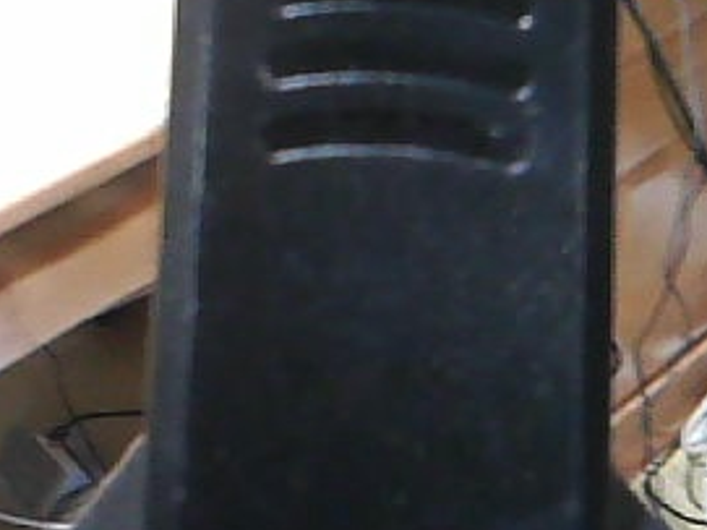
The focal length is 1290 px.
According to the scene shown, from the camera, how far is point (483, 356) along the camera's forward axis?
0.316ft

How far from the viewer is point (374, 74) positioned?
9.7 cm

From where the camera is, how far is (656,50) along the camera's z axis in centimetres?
103.3

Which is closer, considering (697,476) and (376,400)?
(376,400)

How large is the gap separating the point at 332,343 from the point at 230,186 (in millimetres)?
14

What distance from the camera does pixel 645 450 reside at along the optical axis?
53.90 inches

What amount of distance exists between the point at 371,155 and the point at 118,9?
28.24 inches

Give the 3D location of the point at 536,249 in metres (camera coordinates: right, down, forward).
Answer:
(0.014, -0.001, 0.098)

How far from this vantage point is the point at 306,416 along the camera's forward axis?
9.5 centimetres

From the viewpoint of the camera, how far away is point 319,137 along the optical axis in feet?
0.319

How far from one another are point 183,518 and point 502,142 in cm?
3.7

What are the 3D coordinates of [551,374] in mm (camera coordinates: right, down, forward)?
(15, 8, 96)

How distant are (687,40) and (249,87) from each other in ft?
3.363

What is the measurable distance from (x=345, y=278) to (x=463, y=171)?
1.2 centimetres

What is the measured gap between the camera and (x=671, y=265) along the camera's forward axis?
48.91 inches

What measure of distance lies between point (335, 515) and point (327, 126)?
0.094 ft

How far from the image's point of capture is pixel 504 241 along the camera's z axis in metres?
0.098

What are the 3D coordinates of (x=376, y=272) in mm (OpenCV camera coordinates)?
(2, 1, 97)

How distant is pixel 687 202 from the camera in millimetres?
1208

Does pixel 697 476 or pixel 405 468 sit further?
pixel 697 476

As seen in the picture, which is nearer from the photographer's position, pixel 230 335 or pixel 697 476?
pixel 230 335
